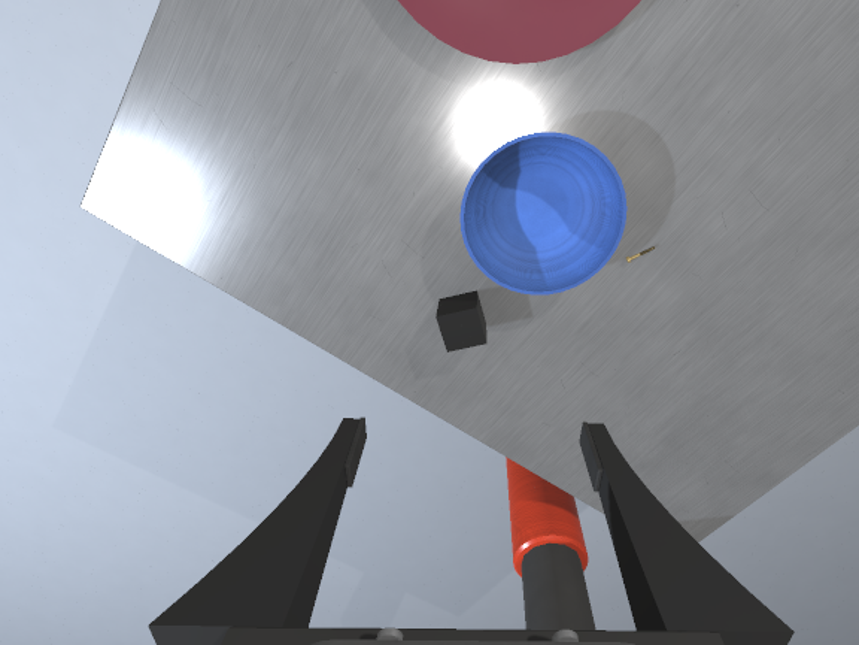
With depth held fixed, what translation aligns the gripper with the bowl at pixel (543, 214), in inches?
right by 2.4; up by 0.4
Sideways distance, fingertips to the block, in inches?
left by 0.4
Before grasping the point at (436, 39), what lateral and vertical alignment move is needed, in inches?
left by 1.1; up by 5.6
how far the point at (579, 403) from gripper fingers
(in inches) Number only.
13.1
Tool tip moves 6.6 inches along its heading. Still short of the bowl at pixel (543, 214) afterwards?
Yes
